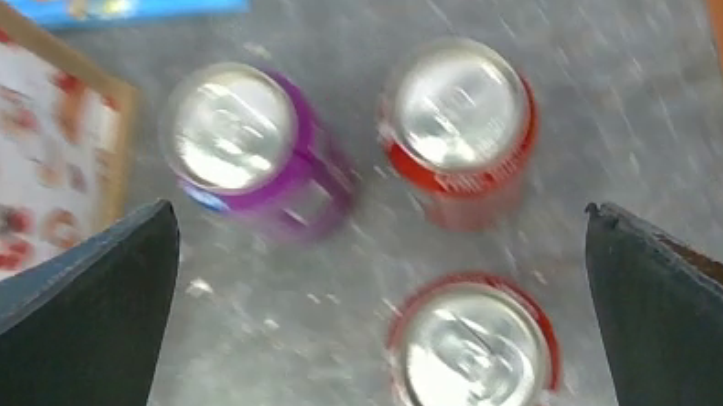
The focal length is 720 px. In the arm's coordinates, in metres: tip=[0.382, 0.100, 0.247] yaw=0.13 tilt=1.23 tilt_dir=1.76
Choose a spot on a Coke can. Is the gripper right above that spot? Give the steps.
Coke can: at (471, 341)
Going straight down, the gripper lands at: (430, 299)
Offset right in the picture ≈ 0.015 m
Offset up in the picture ≈ -0.015 m
Picture right, in the arm's axes = (cos(yaw), sin(yaw)) = (cos(0.13), sin(0.13)) = (0.992, 0.130)
Picture up, in the arm's axes = (-sin(yaw), cos(yaw)) = (-0.130, 0.992)
Move = offset right × picture right + offset up × picture up = 0.015 × (0.992, 0.130) + (-0.015) × (-0.130, 0.992) = (0.017, -0.013) m
Target = tip + move = (0.382, 0.100) + (0.017, -0.013) = (0.399, 0.087) m
Length of the move = √(0.017² + (-0.013)²) = 0.021 m
Lined up (within 0.02 m)? 0.021 ≥ 0.02, so no
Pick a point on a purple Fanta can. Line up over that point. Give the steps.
Purple Fanta can: at (248, 145)
Going straight down, the gripper lands at: (430, 299)
Offset right in the picture ≈ -0.072 m
Offset up in the picture ≈ 0.063 m
Picture right, in the arm's axes = (cos(yaw), sin(yaw)) = (cos(0.13), sin(0.13)) = (0.992, 0.130)
Picture up, in the arm's axes = (-sin(yaw), cos(yaw)) = (-0.130, 0.992)
Move = offset right × picture right + offset up × picture up = -0.072 × (0.992, 0.130) + 0.063 × (-0.130, 0.992) = (-0.080, 0.053) m
Target = tip + move = (0.382, 0.100) + (-0.080, 0.053) = (0.302, 0.153) m
Length of the move = √((-0.080)² + 0.053²) = 0.096 m
Lined up before the move (within 0.02 m)? 0.096 ≥ 0.02, so no
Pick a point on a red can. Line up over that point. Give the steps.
Red can: at (458, 112)
Going straight down, the gripper lands at: (430, 299)
Offset right in the picture ≈ 0.013 m
Offset up in the picture ≈ 0.072 m
Picture right, in the arm's axes = (cos(yaw), sin(yaw)) = (cos(0.13), sin(0.13)) = (0.992, 0.130)
Picture up, in the arm's axes = (-sin(yaw), cos(yaw)) = (-0.130, 0.992)
Move = offset right × picture right + offset up × picture up = 0.013 × (0.992, 0.130) + 0.072 × (-0.130, 0.992) = (0.004, 0.073) m
Target = tip + move = (0.382, 0.100) + (0.004, 0.073) = (0.386, 0.173) m
Length of the move = √(0.004² + 0.073²) = 0.073 m
Lined up before the move (within 0.02 m)? 0.073 ≥ 0.02, so no
